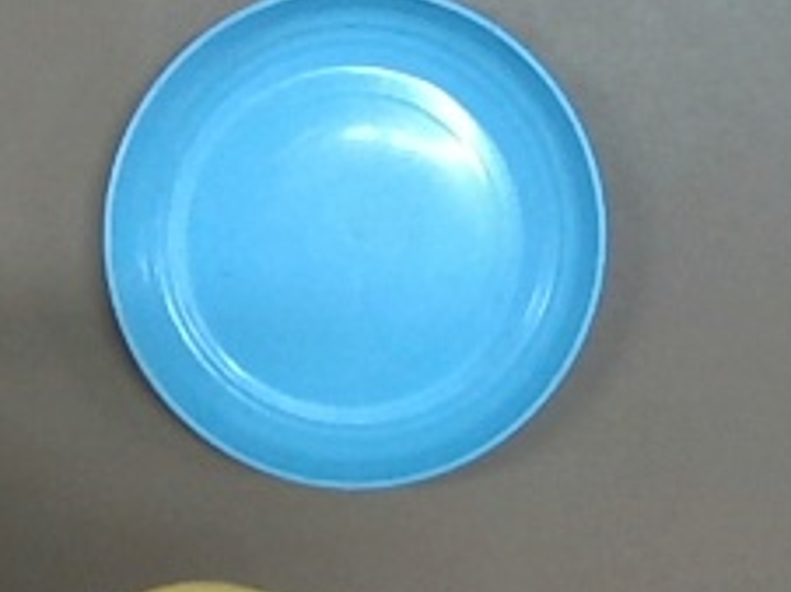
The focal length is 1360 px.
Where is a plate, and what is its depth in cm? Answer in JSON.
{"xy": [355, 215], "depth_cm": 54.4}
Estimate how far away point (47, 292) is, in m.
0.561
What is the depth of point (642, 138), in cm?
54.1
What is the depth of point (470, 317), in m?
0.551
